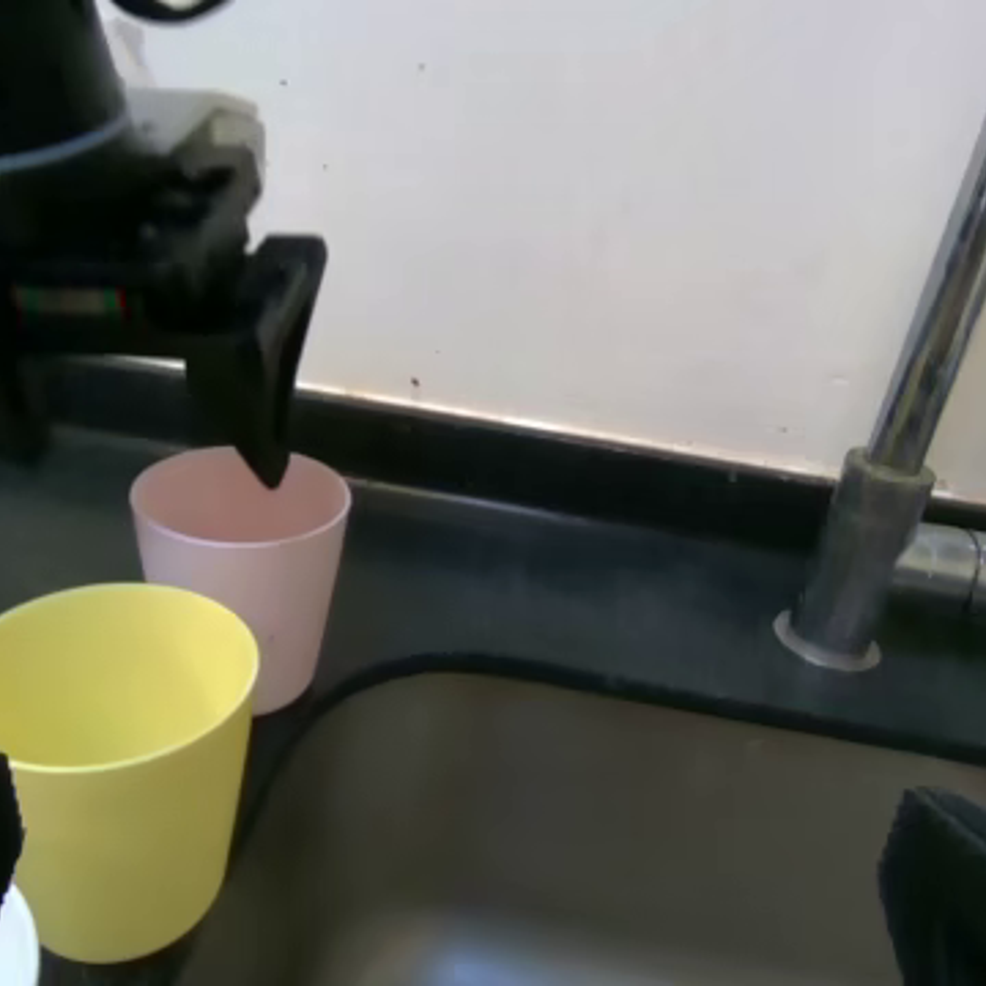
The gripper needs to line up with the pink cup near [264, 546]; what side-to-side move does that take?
left: 0.065m
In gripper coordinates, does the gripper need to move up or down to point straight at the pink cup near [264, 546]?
down
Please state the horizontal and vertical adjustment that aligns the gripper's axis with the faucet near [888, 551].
right: 0.179m, down: 0.120m
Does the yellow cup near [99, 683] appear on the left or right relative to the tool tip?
left
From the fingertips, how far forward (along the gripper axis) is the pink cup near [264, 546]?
about 0.181m
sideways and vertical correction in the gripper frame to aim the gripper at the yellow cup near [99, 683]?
left: 0.106m, down: 0.096m
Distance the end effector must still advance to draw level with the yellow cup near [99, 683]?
about 0.136m
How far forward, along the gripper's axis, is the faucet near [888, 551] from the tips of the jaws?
about 0.255m
